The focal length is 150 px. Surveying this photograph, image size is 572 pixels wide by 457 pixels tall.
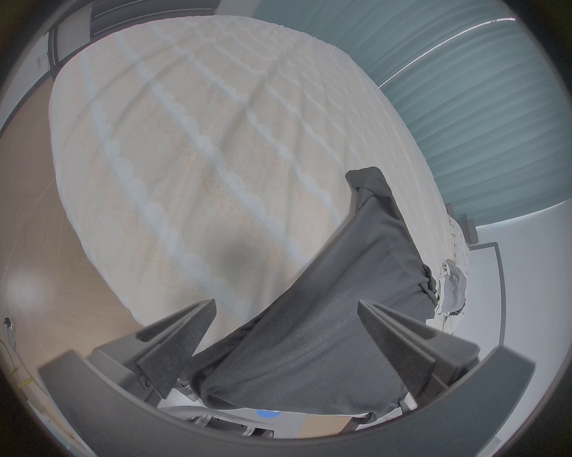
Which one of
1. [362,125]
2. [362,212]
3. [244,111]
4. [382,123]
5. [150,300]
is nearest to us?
[150,300]

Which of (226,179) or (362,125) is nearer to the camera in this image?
(226,179)

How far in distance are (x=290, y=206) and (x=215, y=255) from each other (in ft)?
0.289

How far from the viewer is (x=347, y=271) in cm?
18.0

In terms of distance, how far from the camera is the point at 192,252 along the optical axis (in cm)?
11.1

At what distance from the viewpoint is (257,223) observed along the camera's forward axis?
0.142 metres

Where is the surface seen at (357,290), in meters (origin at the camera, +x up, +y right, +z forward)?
(-0.082, 0.095, 0.185)

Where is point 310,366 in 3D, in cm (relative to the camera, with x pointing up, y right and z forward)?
(-14.6, 2.7, 12.9)

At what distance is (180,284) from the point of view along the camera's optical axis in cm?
10.3

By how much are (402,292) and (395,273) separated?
0.173 feet

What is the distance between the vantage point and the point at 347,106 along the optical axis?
11.84 inches

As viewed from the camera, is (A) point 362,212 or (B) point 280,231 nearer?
(B) point 280,231

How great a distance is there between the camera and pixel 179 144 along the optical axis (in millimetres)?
115

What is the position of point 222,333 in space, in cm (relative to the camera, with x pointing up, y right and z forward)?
(-8.9, -5.3, 11.0)

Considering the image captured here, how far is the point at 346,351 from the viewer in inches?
5.88

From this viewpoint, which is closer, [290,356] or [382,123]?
[290,356]

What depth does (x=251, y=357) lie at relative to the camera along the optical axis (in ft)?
0.360

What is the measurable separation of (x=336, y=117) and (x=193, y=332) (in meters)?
0.364

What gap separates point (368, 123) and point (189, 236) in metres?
0.484

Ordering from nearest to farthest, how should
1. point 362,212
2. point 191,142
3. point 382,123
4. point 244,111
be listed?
point 191,142 < point 244,111 < point 362,212 < point 382,123

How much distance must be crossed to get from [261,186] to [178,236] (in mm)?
89

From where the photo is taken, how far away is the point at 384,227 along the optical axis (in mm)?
247

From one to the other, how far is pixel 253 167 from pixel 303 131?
0.343ft
